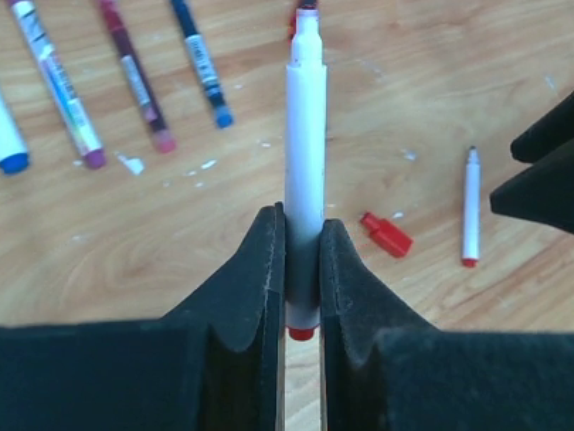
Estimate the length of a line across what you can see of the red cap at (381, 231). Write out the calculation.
Physical span ≈ 3.5 cm
Edges: (362, 217), (407, 251)
Apparent span = √((407 - 362)² + (251 - 217)²) = 56 px
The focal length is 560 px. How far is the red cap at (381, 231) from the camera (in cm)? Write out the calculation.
Distance from the camera = focal length × physical span / apparent span = 560 × 3.5 / 56 = 35.0 cm
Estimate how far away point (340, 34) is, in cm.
38.2
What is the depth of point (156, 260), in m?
0.293
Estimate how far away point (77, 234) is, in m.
0.283
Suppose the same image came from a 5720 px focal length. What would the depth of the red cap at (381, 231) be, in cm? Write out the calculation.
Distance from the camera = focal length × physical span / apparent span = 5720 × 3.5 / 56 = 357.5 cm
